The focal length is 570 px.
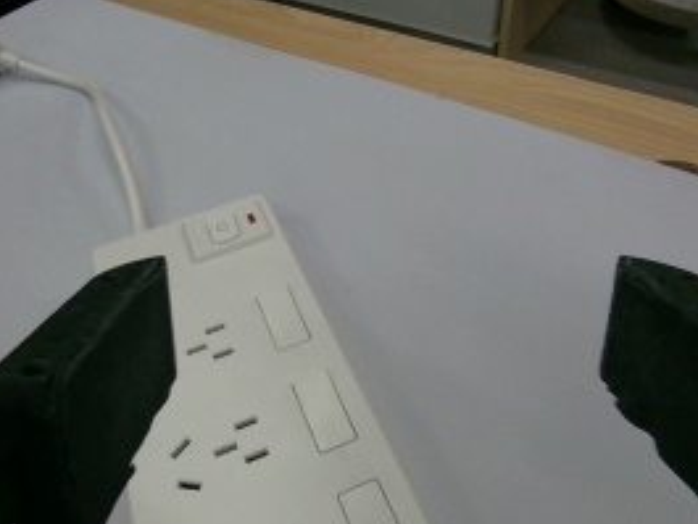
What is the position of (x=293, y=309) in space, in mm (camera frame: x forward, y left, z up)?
(229, 22, -19)

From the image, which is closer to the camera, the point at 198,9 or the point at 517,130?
the point at 517,130

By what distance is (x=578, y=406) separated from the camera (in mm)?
220

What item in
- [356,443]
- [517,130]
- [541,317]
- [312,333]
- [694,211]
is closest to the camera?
[356,443]

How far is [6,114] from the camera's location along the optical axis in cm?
38.9

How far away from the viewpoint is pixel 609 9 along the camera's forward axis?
65.29 inches

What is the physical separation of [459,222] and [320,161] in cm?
9.1

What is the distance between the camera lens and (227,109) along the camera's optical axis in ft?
1.225

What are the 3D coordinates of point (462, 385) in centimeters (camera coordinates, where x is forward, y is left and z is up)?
(22.9, -4.5, -4.9)

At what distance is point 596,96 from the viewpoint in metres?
0.387

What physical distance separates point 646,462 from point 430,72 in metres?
0.305

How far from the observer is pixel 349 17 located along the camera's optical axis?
5.170 feet

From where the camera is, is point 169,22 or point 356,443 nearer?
point 356,443

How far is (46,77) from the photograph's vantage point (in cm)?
41.1

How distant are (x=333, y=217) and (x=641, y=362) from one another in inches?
8.65

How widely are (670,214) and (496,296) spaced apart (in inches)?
4.06

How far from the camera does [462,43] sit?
58.09 inches

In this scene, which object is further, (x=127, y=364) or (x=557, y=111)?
(x=557, y=111)

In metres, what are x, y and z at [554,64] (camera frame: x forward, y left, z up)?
(1.482, -0.533, 0.514)

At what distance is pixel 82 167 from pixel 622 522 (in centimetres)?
32.8

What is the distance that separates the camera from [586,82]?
39.9 centimetres

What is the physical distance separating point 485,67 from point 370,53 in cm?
9.0

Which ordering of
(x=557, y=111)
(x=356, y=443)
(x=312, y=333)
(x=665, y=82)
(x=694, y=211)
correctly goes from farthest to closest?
(x=665, y=82)
(x=557, y=111)
(x=694, y=211)
(x=312, y=333)
(x=356, y=443)
